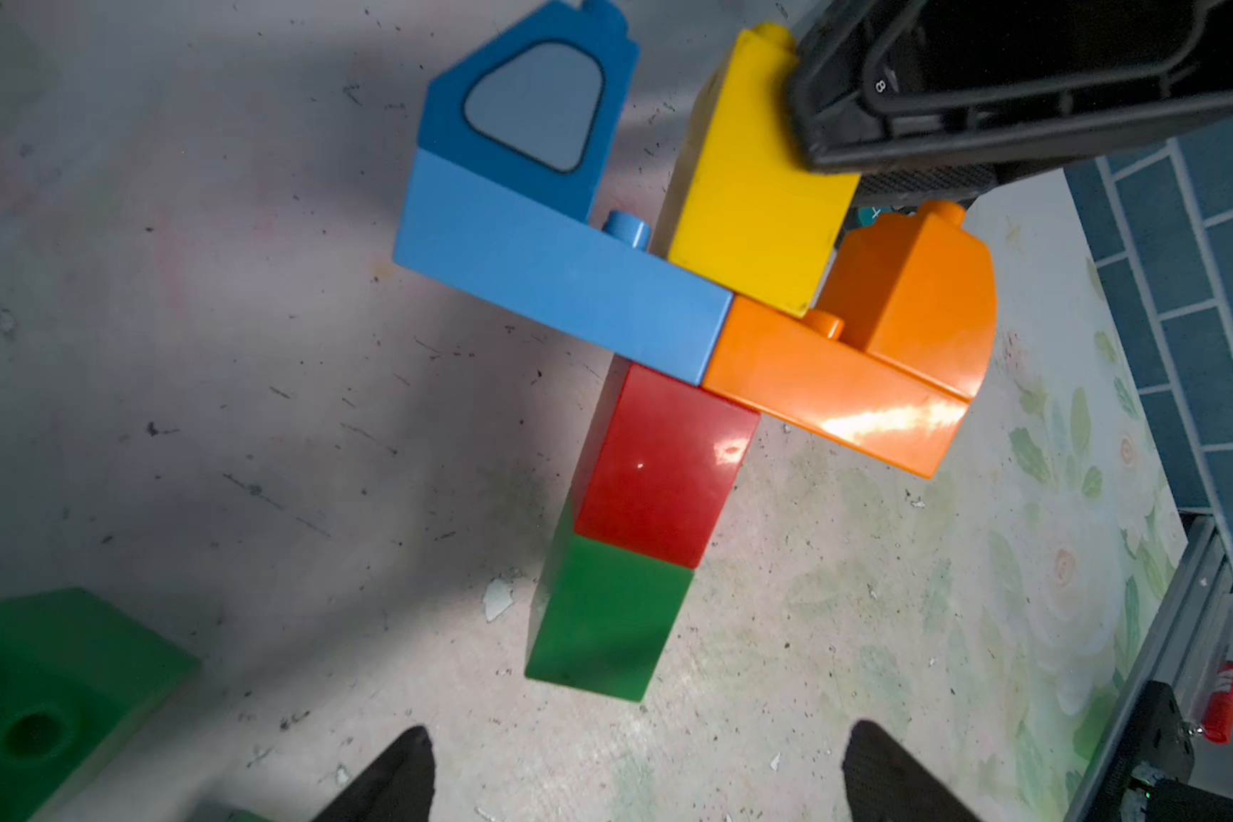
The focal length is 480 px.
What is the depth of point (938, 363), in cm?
10.1
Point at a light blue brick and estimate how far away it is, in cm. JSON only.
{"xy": [565, 282], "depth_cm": 8.8}
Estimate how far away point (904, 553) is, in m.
0.252
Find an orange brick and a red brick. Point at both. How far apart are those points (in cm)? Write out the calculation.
Orange brick: at (920, 288), depth ≈ 9.9 cm
Red brick: at (663, 465), depth ≈ 10.3 cm
Difference in the image plane ≈ 6.3 cm
Depth difference = 10.3 − 9.9 = 0.4 cm
Distance = √(difference in the image plane² + depth difference²) = √(6.3² + 0.4²) = 6.3 cm
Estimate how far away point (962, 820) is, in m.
0.067
